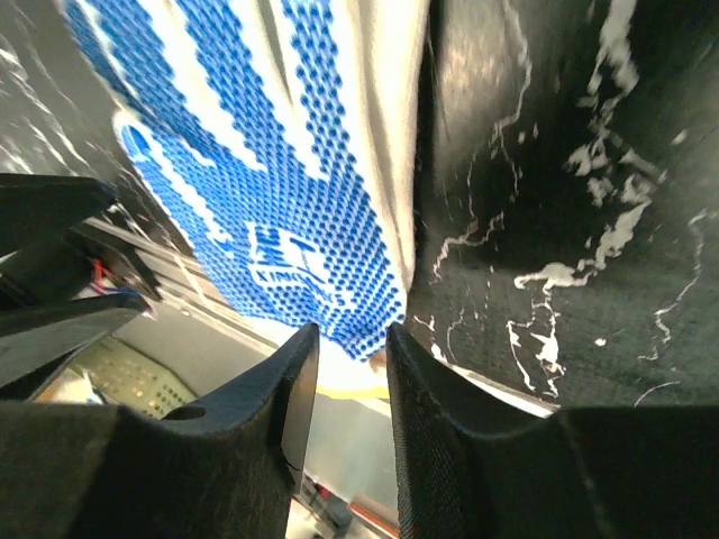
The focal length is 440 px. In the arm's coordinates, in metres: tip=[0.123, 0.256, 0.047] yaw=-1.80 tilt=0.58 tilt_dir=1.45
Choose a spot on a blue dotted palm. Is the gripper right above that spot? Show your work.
Blue dotted palm: at (258, 174)
Where the gripper would land: (385, 289)
Offset right in the image ≈ -0.051 m
Offset up in the image ≈ 0.031 m
Image right, in the arm's axes = (cos(yaw), sin(yaw)) = (cos(-1.80), sin(-1.80)) = (-0.227, -0.974)
Image up, in the arm's axes = (-sin(yaw), cos(yaw)) = (0.974, -0.227)
Move = offset right × image right + offset up × image up = -0.051 × (-0.227, -0.974) + 0.031 × (0.974, -0.227) = (0.042, 0.043) m
Target = tip + move = (0.123, 0.256) + (0.042, 0.043) = (0.165, 0.299) m
Length of the move = √(0.042² + 0.043²) = 0.060 m
Lined up (within 0.02 m)? 0.060 ≥ 0.02, so no
